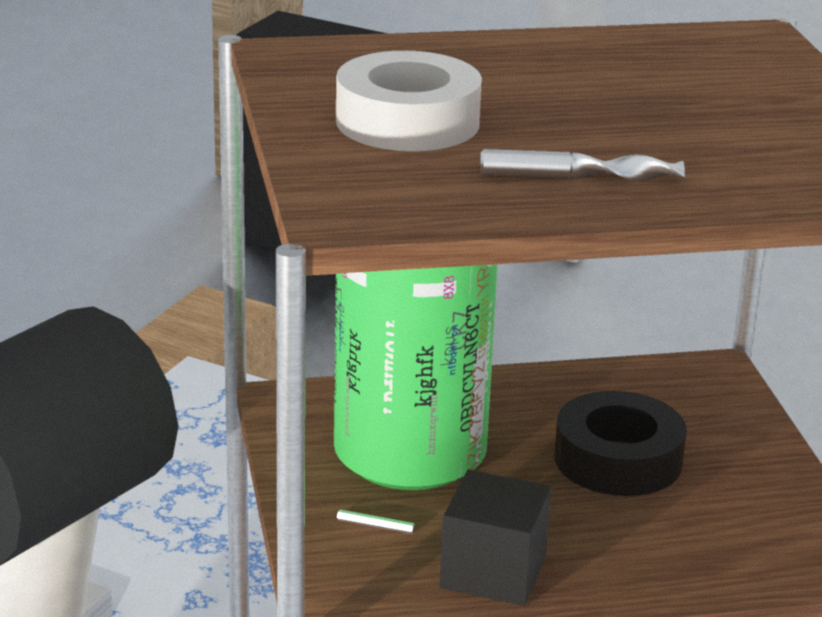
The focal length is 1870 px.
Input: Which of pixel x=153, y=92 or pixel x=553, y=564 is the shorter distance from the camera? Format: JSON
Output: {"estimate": "pixel x=553, y=564"}
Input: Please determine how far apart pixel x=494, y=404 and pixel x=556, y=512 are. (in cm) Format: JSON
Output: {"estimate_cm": 9.0}
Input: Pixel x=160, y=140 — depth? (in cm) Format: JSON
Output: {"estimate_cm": 367.7}
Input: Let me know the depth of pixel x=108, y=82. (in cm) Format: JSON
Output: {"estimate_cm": 393.6}
